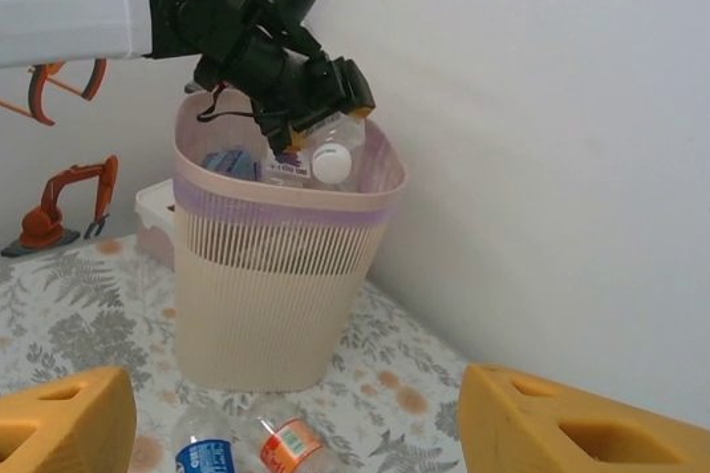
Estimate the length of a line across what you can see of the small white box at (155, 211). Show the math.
True span ~ 11.6 cm
Edges: (155, 185), (155, 258)
Span in pixels = 258 - 185 = 73 px
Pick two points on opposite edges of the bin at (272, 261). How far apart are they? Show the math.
True span ~ 20.7 cm
Edges: (175, 234), (367, 268)
Span in pixels = sqrt((367 - 175)**2 + (268 - 234)**2) = 195 px
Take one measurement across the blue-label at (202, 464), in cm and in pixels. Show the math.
True span ~ 5.3 cm
Edges: (176, 472), (231, 456)
Span in pixels = sqrt((231 - 176)**2 + (472 - 456)**2) = 57 px
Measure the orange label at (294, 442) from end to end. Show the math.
True span ~ 5.7 cm
Edges: (269, 470), (309, 427)
Span in pixels = sqrt((309 - 269)**2 + (470 - 427)**2) = 59 px
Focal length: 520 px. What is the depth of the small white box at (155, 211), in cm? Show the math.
Distance from the camera = focal length * true span / span in pixels = 520 * 11.6 / 73 = 82.6 cm
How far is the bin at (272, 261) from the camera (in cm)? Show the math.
Distance from the camera = focal length * true span / span in pixels = 520 * 20.7 / 195 = 55.2 cm
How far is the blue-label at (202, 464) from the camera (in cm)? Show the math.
Distance from the camera = focal length * true span / span in pixels = 520 * 5.3 / 57 = 48.4 cm
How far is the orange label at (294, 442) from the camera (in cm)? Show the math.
Distance from the camera = focal length * true span / span in pixels = 520 * 5.7 / 59 = 50.2 cm
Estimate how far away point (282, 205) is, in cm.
47.9
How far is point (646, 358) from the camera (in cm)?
62.0
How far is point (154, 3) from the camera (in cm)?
37.8
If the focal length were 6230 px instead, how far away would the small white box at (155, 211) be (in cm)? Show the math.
Distance from the camera = focal length * true span / span in pixels = 6230 * 11.6 / 73 = 990.0 cm
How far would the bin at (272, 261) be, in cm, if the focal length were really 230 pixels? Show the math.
Distance from the camera = focal length * true span / span in pixels = 230 * 20.7 / 195 = 24.4 cm
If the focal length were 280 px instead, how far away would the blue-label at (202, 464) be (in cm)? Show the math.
Distance from the camera = focal length * true span / span in pixels = 280 * 5.3 / 57 = 26.0 cm
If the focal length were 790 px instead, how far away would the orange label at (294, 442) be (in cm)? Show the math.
Distance from the camera = focal length * true span / span in pixels = 790 * 5.7 / 59 = 76.3 cm
